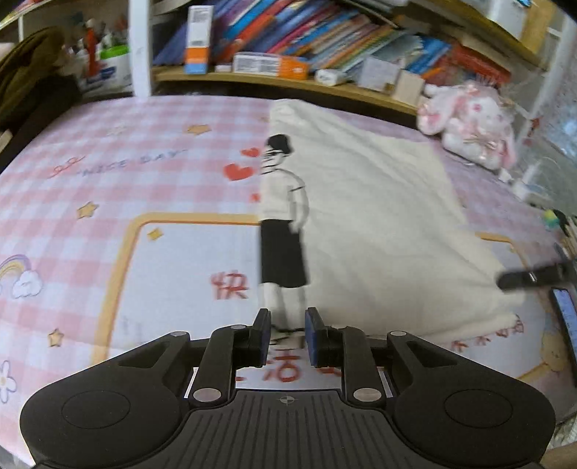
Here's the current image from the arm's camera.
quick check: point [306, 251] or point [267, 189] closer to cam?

point [306, 251]

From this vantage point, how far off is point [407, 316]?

19.4cm

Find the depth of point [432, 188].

31.8cm

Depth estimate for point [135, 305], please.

17.8cm

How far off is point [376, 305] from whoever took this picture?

19.6cm

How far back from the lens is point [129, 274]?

19.5cm

